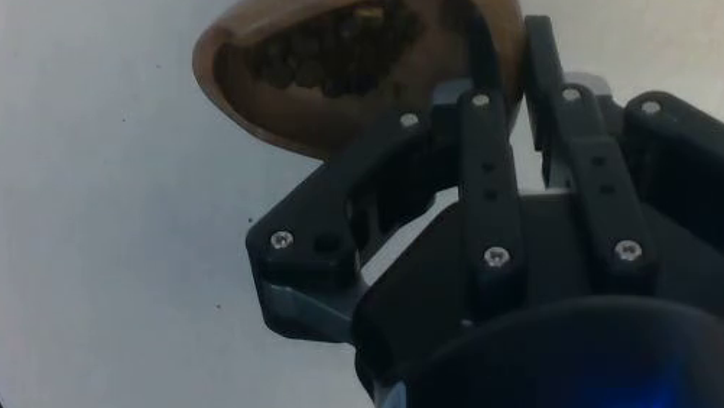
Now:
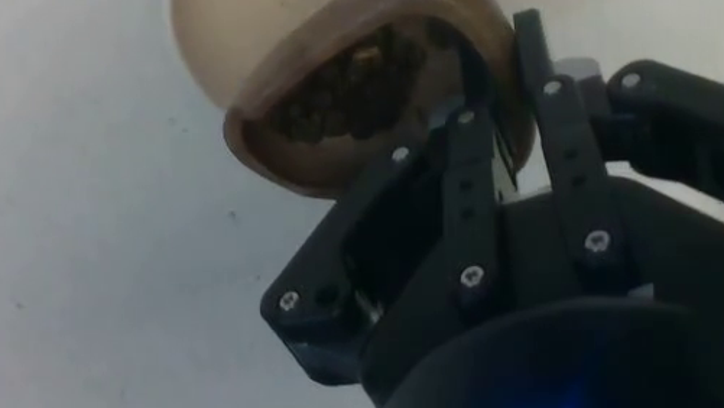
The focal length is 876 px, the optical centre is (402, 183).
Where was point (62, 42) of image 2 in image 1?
out of view
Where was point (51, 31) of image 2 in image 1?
out of view
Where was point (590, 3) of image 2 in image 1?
out of view
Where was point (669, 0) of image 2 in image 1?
out of view
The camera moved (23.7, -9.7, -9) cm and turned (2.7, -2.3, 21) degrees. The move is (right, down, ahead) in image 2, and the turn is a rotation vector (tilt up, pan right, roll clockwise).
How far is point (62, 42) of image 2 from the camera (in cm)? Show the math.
Same point in image 1: out of view, so can't triangulate
Estimated depth ~ 38.3 cm
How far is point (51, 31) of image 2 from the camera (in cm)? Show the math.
Same point in image 1: out of view, so can't triangulate
Estimated depth ~ 38.1 cm
